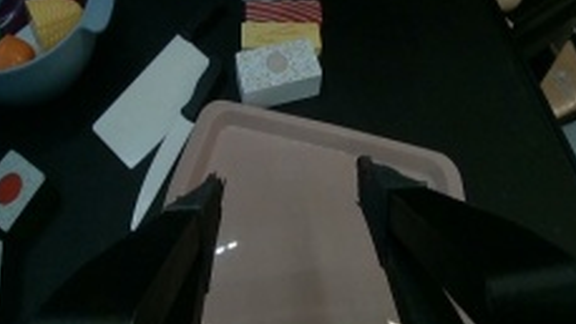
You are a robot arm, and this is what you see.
Work out how long the white box at 282,71 is. Reply in plain English.
From one end to the other, the white box at 282,71 is roughly 72 mm.
what is distance of the white box at 282,71 to the camera
Reply in plain English.
Judging by eye, the white box at 282,71 is 358 mm from the camera.
Tell me how far it is between the white box at 282,71 and the white knife at 177,134. Reply in plain English.
A straight line from the white box at 282,71 to the white knife at 177,134 would be 102 mm long.
What's the camera's distance to the white knife at 177,134? Reply in plain English.
The white knife at 177,134 sits 340 mm from the camera.
